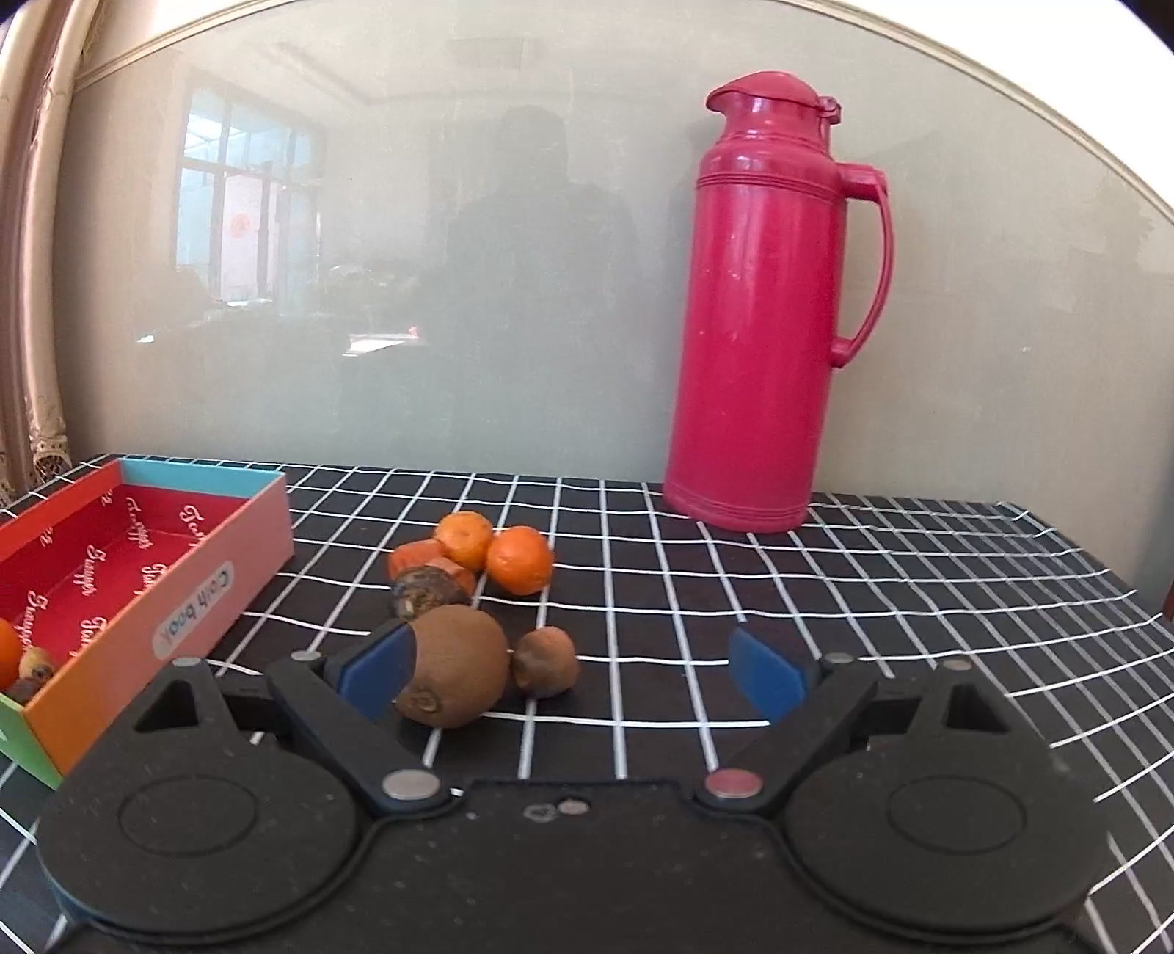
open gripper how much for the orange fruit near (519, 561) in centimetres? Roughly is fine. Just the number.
4

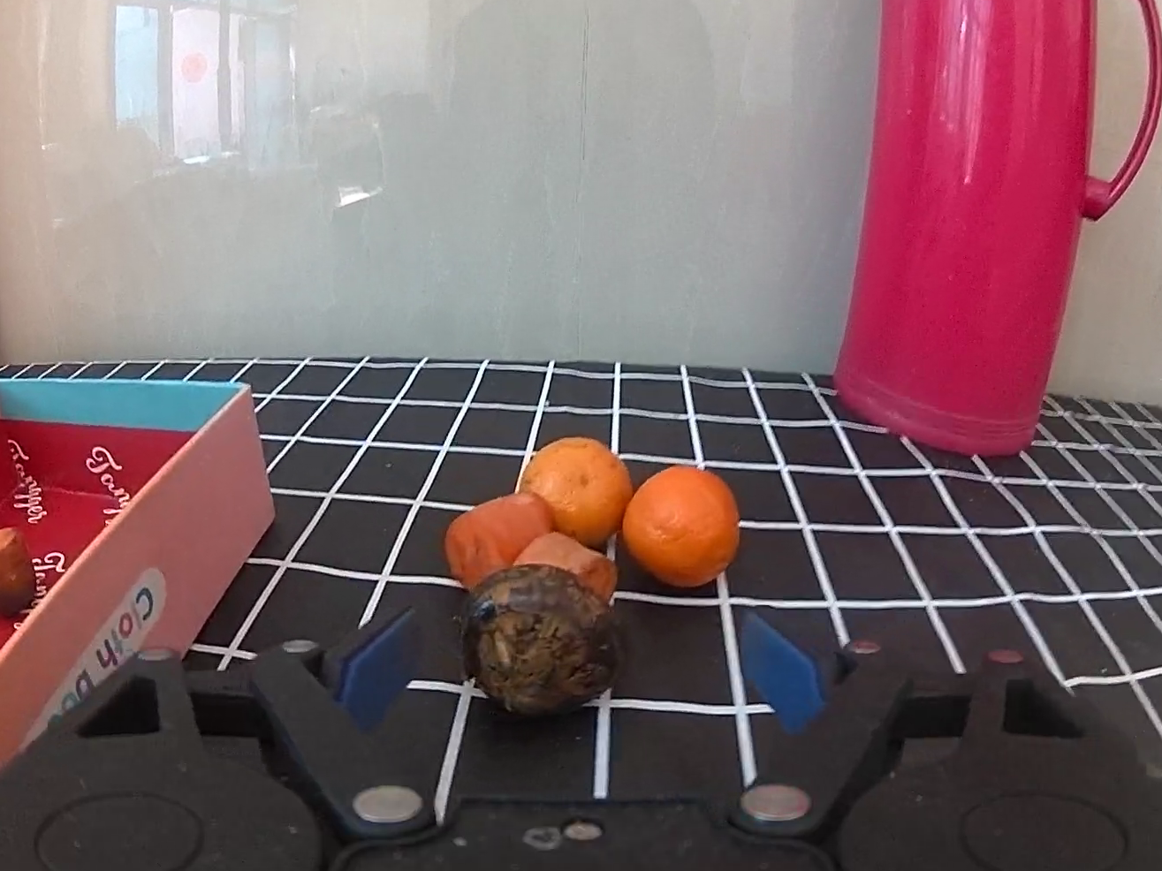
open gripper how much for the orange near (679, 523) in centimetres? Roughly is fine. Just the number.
4

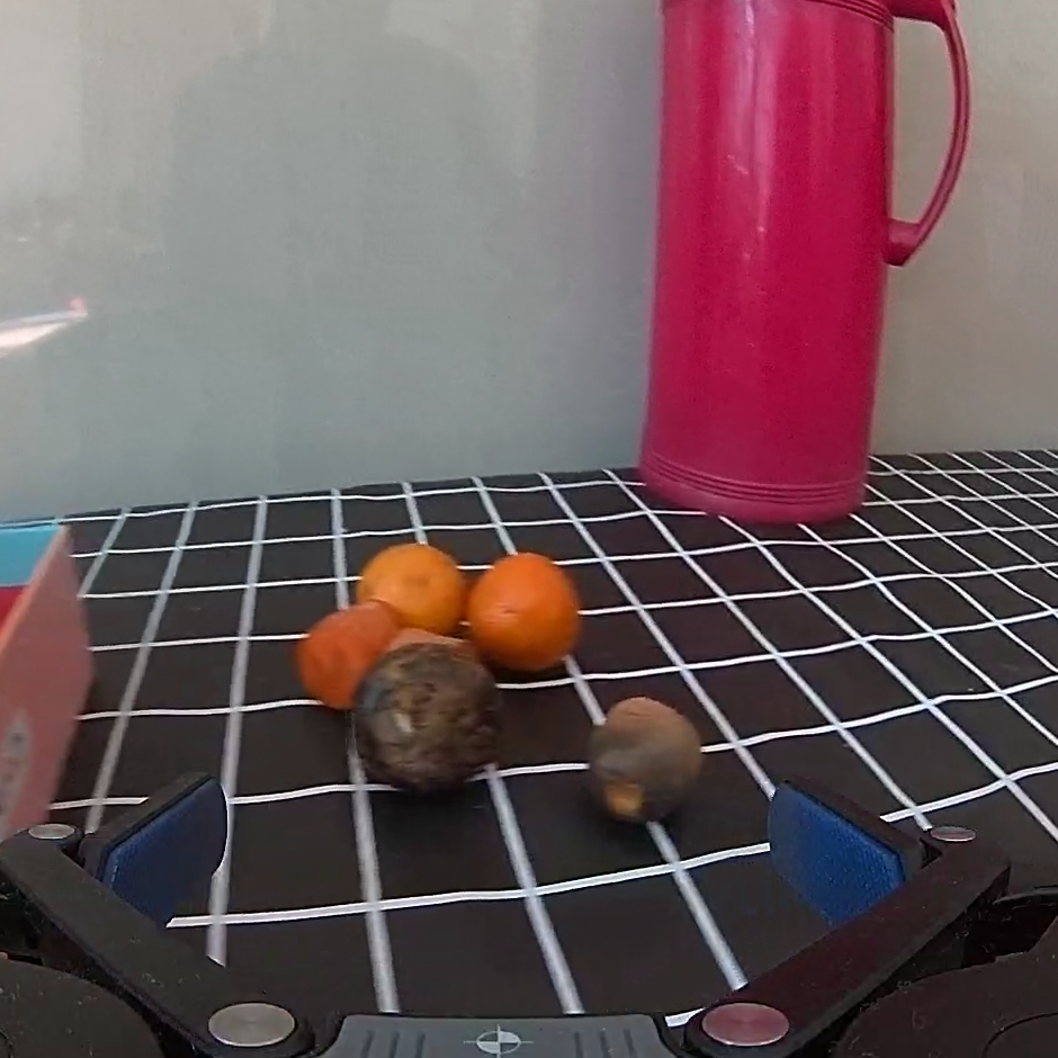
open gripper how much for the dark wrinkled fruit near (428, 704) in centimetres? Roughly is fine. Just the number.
4

